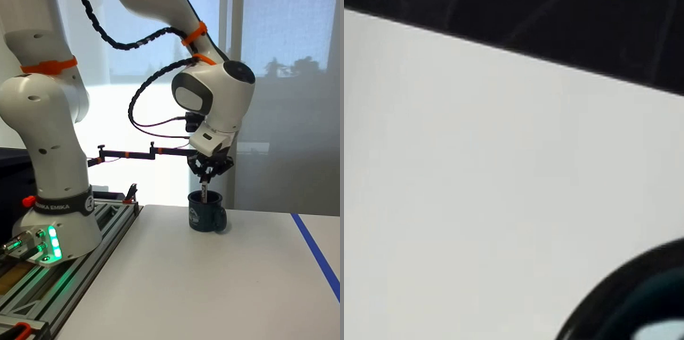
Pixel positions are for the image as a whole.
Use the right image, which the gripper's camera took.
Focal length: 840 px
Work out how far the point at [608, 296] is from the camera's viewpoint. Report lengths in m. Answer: Depth: 0.212 metres.
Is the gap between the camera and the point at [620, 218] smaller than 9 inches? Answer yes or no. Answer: no
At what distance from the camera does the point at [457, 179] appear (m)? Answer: That's 0.326 metres.
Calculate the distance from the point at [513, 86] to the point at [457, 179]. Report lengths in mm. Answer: Looks like 43 millimetres.
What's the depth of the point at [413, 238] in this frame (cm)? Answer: The depth is 32.3 centimetres.
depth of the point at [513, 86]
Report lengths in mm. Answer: 332 millimetres, roughly.
